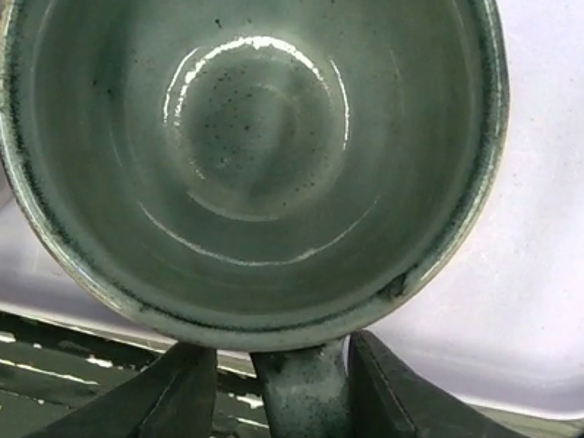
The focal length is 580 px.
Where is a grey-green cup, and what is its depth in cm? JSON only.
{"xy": [249, 106], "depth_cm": 12.3}
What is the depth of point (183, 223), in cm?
11.5
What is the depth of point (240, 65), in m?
0.120
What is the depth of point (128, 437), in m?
0.078
